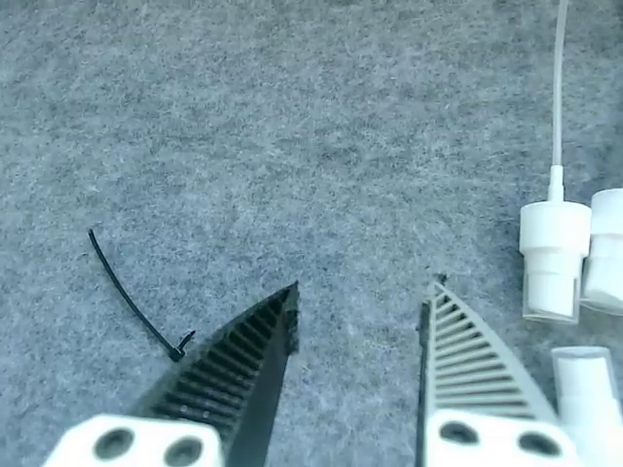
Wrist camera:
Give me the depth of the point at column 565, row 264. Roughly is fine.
6 in.
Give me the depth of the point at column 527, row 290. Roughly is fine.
6 in.
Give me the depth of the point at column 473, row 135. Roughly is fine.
7 in.
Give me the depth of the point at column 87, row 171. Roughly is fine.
8 in.
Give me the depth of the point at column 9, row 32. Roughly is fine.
10 in.
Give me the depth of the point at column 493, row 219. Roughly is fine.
7 in.
